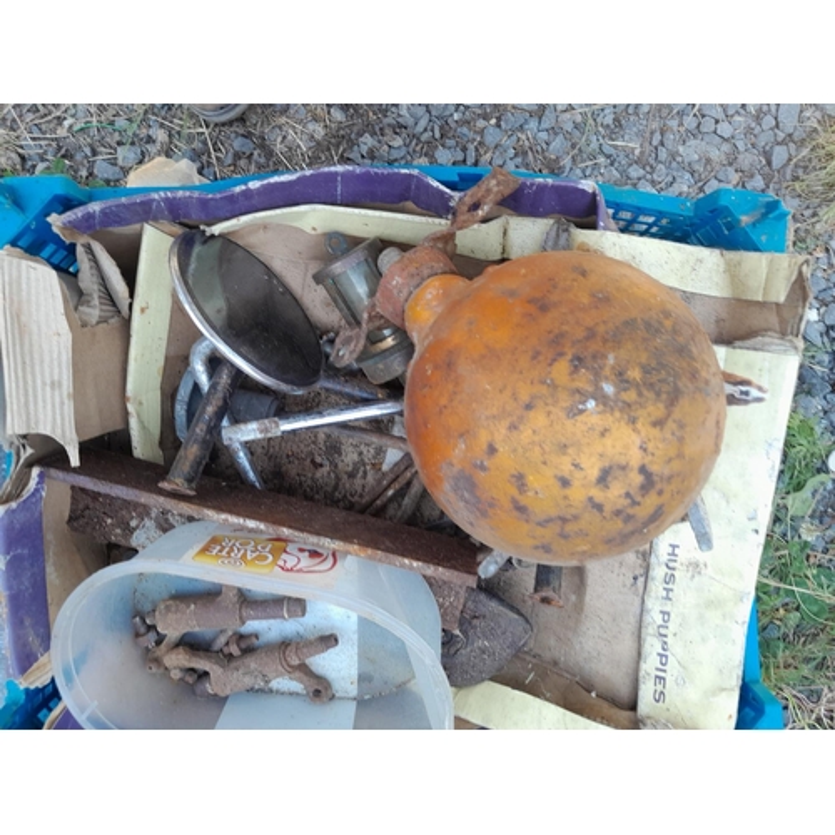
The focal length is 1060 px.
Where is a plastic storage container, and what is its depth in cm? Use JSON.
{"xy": [259, 566], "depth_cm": 53.0}
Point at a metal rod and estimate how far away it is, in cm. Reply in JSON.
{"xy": [308, 421], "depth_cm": 56.0}
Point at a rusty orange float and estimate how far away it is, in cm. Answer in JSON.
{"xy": [561, 406], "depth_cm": 41.4}
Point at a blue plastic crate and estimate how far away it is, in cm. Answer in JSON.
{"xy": [672, 212], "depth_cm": 59.0}
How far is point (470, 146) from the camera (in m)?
0.685
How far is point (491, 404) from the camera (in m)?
0.423
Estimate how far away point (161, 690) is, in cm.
59.5
